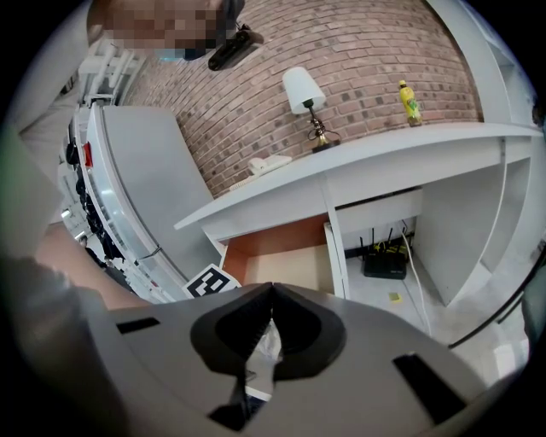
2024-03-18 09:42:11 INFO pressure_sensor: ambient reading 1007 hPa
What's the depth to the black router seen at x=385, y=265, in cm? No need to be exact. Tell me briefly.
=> 62 centimetres or so.
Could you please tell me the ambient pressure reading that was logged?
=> 1007 hPa
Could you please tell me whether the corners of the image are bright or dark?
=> The corners of the image are dark, as is common with a fisheye lens.
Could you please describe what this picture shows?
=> A wide-angle view past a dark gripper shows a white desk with an open drawer, a lamp and a yellow bottle on top, and a black router in the space below.
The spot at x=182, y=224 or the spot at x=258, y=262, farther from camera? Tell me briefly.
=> Looks like the spot at x=258, y=262.
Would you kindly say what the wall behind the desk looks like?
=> The wall has a reddish brick pattern with pale mortar lines.
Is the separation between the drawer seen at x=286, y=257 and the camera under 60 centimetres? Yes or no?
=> yes
